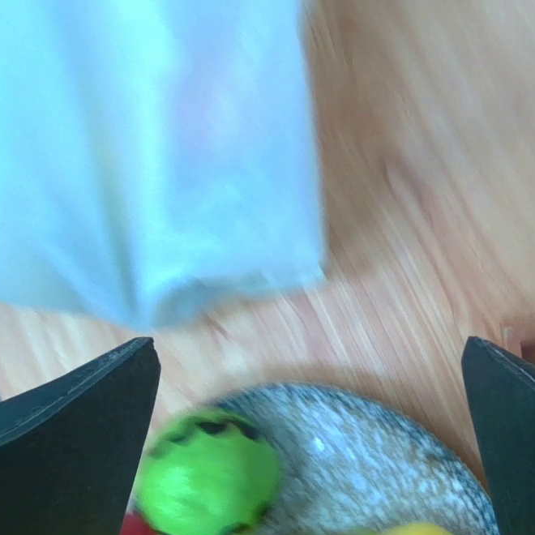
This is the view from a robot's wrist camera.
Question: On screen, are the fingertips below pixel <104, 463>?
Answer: No.

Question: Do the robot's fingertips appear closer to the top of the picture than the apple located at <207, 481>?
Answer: Yes.

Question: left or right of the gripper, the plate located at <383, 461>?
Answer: The plate located at <383, 461>? right.

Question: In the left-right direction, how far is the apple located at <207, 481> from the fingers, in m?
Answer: That's 0.057 metres to the left.

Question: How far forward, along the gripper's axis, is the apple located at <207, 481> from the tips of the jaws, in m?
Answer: Approximately 0.020 metres.

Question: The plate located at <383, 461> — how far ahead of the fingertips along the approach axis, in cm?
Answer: 4.3 centimetres in the pointing direction.

